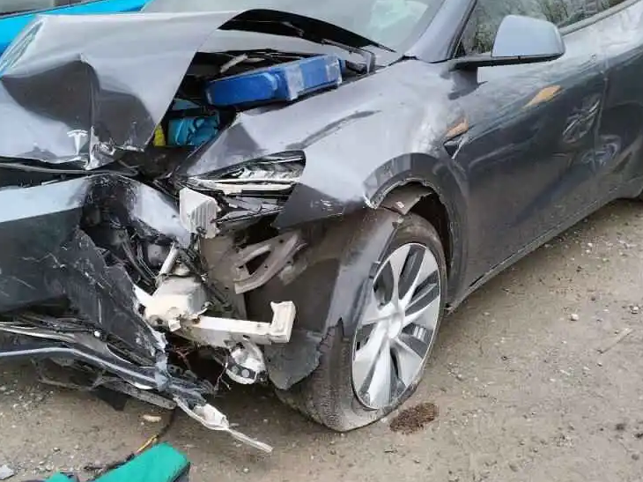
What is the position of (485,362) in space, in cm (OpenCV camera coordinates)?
(65, 48, 343)

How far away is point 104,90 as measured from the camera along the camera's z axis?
2.61m

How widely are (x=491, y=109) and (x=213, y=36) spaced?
1.07m

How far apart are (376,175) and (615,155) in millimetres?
1973

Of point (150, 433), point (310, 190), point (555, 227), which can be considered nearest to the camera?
point (310, 190)

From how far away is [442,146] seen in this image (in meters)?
2.88

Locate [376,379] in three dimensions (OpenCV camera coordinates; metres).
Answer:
(0.18, 0.47, 2.88)

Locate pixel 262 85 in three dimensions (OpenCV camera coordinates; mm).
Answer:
(-190, -495, 2655)

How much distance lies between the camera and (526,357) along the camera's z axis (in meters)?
3.48

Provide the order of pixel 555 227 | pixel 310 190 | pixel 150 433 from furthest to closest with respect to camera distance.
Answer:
pixel 555 227 → pixel 150 433 → pixel 310 190

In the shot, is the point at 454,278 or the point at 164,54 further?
the point at 454,278

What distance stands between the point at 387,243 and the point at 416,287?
346mm

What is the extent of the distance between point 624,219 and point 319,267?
2.87 meters

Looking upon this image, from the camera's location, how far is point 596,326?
3734 millimetres

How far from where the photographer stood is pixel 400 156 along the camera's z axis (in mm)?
2675

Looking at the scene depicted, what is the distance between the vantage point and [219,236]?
250 cm

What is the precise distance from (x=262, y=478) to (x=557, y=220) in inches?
72.3

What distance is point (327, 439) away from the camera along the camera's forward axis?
291cm

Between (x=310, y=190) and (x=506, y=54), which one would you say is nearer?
(x=310, y=190)

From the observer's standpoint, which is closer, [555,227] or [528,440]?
[528,440]

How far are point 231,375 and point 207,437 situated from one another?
0.42 m

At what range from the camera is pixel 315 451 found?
2.85m

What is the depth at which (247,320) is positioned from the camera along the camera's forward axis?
2.54 meters
